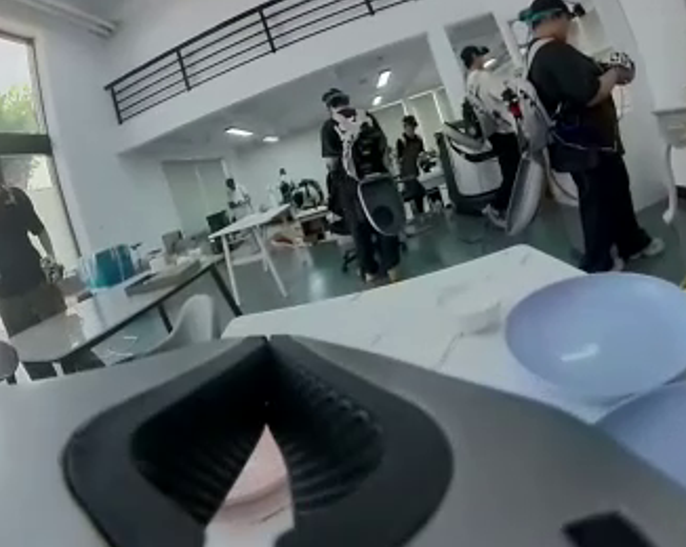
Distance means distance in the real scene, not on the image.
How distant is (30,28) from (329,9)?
4.562m

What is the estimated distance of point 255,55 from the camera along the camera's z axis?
146.44 inches

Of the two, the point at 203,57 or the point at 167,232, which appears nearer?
the point at 203,57

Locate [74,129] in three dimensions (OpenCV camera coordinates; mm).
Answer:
(-3892, -1934, 3241)

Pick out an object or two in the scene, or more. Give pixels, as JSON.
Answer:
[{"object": "pink plate", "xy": [255, 476]}]

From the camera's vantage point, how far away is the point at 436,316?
1.829ft

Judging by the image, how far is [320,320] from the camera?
0.648 metres

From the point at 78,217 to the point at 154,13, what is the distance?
3656 millimetres

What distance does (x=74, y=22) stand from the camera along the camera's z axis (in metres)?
2.842

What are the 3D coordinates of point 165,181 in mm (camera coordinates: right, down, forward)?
(-3412, -1664, 5306)

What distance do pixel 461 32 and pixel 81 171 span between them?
19.832ft

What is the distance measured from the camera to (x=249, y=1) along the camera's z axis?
11.160ft

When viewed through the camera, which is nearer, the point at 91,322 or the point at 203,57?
the point at 91,322

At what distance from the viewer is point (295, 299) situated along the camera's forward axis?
9.297 ft

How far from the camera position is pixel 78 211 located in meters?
3.381

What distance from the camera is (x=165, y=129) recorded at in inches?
157.40

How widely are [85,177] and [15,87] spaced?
1728 mm
